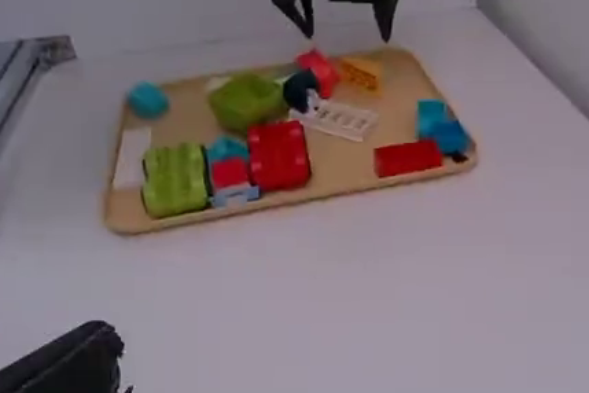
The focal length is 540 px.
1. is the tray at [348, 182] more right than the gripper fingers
no
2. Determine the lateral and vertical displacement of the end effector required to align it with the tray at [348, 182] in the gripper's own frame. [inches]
left 1.2 inches / down 7.5 inches
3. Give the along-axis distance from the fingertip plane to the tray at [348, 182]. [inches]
15.9 inches
